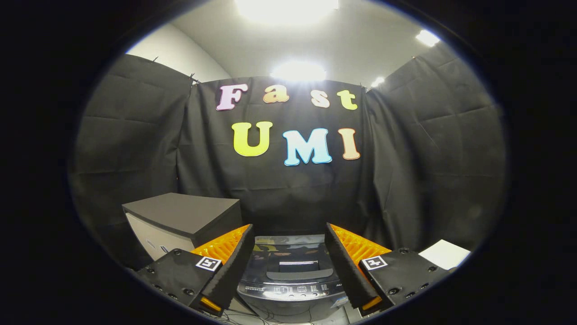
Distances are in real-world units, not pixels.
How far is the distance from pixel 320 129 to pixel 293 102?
1.159 feet

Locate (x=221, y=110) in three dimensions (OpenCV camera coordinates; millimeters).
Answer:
(-617, -572, 1078)

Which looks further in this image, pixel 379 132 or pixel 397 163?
pixel 379 132

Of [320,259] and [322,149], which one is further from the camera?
[322,149]

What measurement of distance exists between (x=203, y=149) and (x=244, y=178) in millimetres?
429

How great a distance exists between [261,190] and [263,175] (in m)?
0.126

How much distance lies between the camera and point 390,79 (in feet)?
2.843

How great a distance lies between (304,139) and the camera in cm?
109.5

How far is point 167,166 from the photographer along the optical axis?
80.6 cm

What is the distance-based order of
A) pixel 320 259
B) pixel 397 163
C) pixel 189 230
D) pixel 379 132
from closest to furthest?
1. pixel 189 230
2. pixel 320 259
3. pixel 397 163
4. pixel 379 132

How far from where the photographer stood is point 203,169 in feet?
3.266

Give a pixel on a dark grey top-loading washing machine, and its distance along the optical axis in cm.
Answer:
[290,278], 30.6 cm

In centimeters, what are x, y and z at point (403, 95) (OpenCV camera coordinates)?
(88.1, -66.2, 77.6)

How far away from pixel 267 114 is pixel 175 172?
0.924 meters

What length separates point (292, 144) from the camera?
108.8 centimetres

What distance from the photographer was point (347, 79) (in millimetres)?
2433

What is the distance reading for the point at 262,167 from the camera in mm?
1068

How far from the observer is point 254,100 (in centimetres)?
113.8
